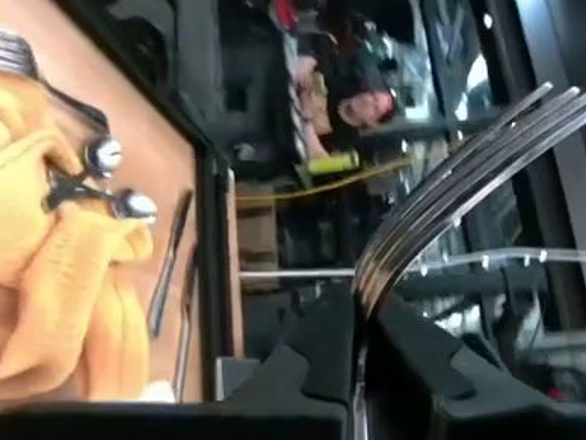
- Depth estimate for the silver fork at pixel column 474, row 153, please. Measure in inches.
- Depth: 3.5 in.
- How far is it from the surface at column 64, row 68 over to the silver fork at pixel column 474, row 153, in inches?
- Best guess: 15.9 in.
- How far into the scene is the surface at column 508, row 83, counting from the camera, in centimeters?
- 322.2 cm or so.
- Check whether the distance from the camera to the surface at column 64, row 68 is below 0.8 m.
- yep
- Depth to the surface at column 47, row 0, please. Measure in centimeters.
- The depth is 39.6 cm.
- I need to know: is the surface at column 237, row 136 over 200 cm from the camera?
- yep
